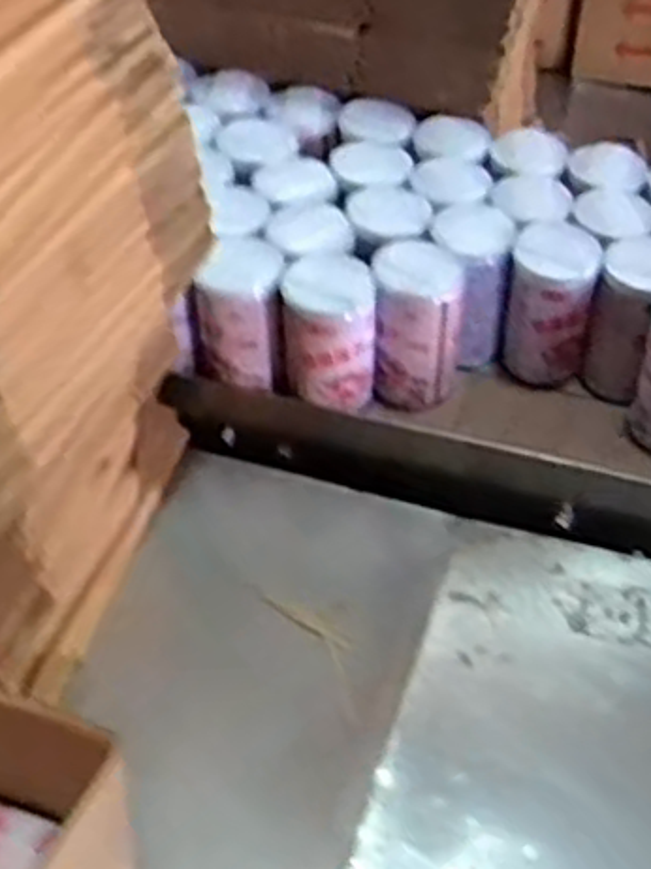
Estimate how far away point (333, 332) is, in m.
0.792
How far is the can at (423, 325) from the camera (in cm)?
84.6
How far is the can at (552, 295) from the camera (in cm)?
87.8
